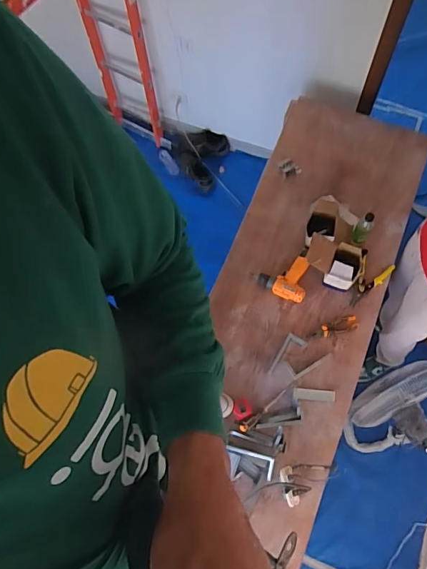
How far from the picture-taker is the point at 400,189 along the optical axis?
5.223 feet

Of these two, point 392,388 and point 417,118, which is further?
point 417,118

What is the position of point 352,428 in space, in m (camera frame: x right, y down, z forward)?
(0.666, 0.692, 1.929)

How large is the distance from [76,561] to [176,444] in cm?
11.4

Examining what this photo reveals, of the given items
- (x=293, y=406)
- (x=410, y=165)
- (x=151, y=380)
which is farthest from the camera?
(x=410, y=165)

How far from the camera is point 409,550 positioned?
1678 mm

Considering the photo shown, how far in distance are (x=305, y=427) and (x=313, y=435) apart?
39mm

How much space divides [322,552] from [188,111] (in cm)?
232.6

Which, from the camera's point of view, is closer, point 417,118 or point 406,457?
point 406,457

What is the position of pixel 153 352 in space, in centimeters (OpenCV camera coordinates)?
(-4.7, 5.5, 33.8)

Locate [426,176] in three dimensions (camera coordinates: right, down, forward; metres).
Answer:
(1.209, -0.607, 2.336)

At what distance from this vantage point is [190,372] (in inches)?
12.96

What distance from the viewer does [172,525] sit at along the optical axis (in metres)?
0.27

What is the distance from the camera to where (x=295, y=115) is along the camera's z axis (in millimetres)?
1734

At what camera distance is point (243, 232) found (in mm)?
1701

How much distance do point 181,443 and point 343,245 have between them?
1.25 meters

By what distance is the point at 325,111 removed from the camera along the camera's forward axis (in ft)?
5.60

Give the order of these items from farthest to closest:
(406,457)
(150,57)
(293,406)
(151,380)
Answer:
(150,57)
(406,457)
(293,406)
(151,380)

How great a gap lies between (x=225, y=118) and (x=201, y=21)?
1.653ft

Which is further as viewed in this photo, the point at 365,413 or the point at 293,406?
the point at 365,413

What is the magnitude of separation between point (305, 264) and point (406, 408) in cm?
75.1

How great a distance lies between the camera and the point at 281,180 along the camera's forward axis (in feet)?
5.50

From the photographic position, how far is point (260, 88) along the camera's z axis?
2224mm
